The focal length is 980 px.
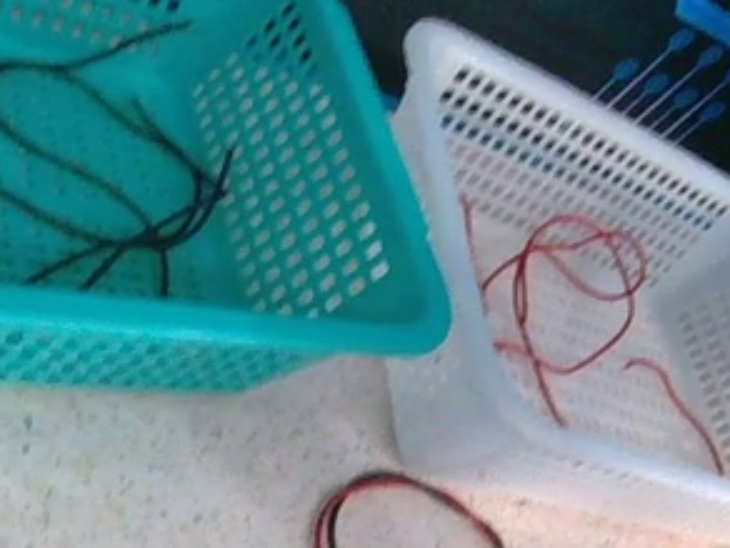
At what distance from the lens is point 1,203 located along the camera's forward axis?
1.390 ft

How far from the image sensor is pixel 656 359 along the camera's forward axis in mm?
692

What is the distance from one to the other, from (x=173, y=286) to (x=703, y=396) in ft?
1.314

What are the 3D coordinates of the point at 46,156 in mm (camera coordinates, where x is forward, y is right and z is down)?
(450, -148, -54)

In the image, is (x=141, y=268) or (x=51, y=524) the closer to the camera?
(x=51, y=524)

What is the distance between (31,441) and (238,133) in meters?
0.196

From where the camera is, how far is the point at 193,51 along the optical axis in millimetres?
524

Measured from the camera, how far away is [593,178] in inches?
25.23

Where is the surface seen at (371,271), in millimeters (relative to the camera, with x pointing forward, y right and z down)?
(422, 2, 0)

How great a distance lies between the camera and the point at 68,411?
390 mm

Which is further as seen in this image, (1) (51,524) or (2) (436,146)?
(2) (436,146)

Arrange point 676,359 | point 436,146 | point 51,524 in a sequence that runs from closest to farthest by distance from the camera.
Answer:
point 51,524 → point 436,146 → point 676,359

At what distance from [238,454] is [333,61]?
188mm

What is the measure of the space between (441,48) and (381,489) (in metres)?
0.241

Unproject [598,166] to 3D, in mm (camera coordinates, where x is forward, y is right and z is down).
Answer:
(636, 149, -68)

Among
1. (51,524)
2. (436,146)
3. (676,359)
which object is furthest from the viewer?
(676,359)

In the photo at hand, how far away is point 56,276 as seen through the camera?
0.419m

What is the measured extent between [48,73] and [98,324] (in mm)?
238

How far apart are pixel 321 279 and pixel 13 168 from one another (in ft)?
0.485

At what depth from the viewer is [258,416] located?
449 mm

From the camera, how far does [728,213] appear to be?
2.266 ft

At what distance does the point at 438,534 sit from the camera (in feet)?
1.559

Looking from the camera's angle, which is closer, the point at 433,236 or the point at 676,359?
the point at 433,236
